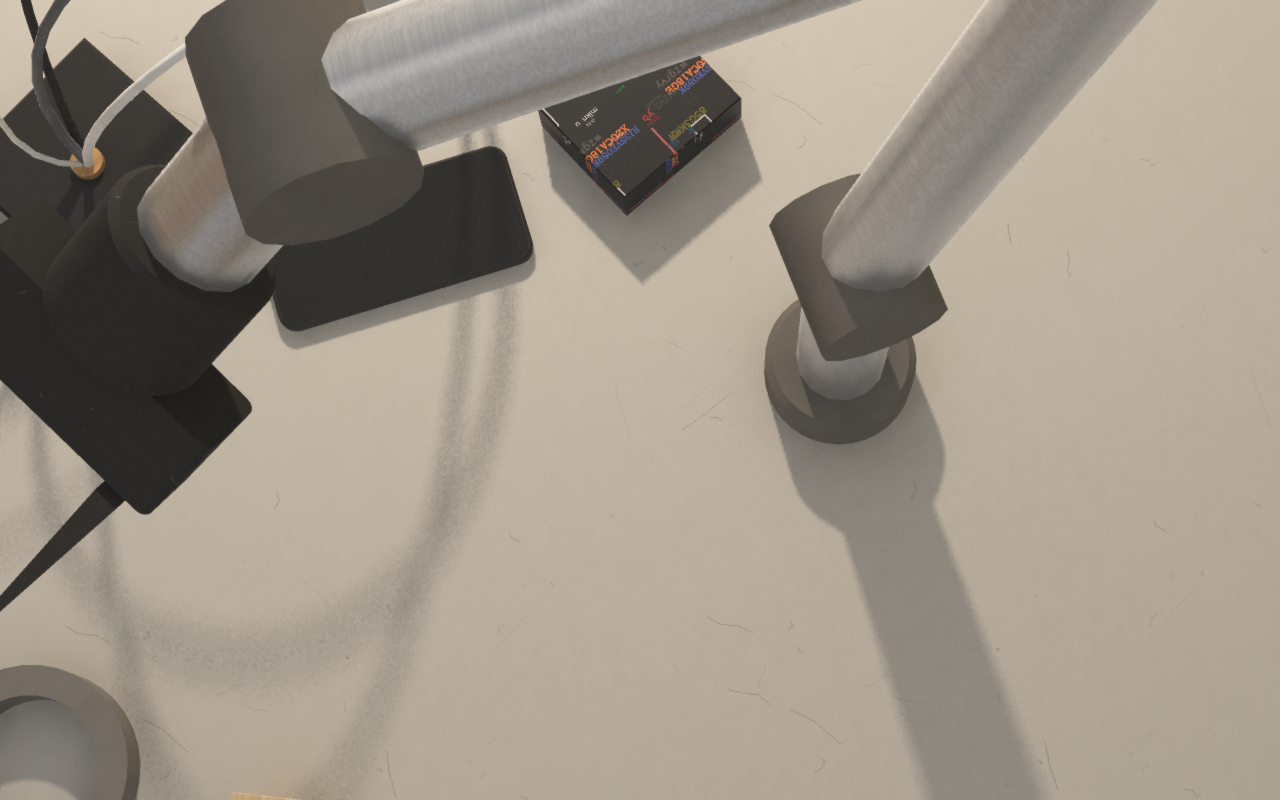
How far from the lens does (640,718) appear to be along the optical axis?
110.3cm

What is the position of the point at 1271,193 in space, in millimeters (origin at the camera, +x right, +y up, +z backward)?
(344, 113, -1156)

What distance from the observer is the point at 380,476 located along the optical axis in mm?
1140

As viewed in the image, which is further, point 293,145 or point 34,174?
point 34,174

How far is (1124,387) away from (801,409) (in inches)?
7.01

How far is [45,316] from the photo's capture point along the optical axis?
75.2 centimetres

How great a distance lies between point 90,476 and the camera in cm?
114.7

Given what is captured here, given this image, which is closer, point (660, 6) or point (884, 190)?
point (660, 6)

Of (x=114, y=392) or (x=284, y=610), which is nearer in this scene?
(x=114, y=392)

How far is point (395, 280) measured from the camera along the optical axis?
115.7cm

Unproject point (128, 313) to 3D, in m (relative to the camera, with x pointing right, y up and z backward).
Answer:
(-0.172, 0.029, -0.715)

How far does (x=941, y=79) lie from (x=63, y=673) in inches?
22.68

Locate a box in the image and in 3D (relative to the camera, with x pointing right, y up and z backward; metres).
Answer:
[644, 127], at (0.002, 0.148, -1.149)

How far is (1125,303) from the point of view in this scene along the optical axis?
45.07 inches

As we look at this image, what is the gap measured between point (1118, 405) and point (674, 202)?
264 millimetres

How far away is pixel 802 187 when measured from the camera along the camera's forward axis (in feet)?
3.833

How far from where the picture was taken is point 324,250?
1.163 m

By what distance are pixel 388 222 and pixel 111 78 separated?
0.572 ft
